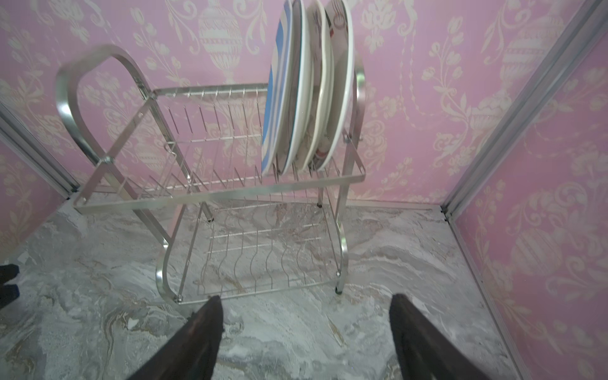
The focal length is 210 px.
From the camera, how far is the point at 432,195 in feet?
2.089

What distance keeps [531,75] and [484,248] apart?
37.0 cm

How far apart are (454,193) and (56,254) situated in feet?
3.441

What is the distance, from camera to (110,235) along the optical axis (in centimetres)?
55.9

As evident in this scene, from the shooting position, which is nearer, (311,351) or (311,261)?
(311,351)

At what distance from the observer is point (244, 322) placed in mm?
429

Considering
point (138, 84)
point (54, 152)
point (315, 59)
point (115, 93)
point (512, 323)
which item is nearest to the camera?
point (315, 59)

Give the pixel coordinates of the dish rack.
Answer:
(211,194)

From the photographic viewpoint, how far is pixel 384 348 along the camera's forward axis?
403mm

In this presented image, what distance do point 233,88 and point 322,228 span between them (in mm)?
379

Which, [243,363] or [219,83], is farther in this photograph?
[219,83]

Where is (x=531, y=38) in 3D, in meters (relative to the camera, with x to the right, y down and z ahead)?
(0.388, -0.236, 0.366)

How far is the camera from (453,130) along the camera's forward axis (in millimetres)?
493

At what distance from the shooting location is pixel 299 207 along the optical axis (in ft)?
2.057

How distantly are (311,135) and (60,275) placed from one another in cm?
67.1

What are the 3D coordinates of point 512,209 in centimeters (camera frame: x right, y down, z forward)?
(45.5, 5.1, 46.9)

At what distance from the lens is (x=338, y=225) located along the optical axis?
413 millimetres

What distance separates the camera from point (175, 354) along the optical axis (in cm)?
6.3
